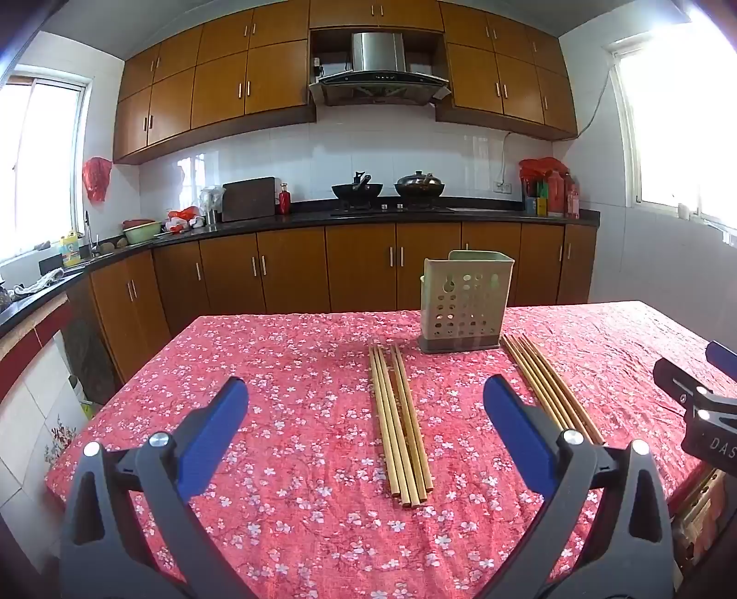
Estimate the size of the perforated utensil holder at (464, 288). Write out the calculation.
True span ≈ 15.3 cm
Edge pixels: (464, 350), (468, 250)
Apparent span = √((468 − 464)² + (350 − 250)²) = 100 px
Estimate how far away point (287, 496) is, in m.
0.188
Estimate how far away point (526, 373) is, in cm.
32.9
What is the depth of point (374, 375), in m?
0.354
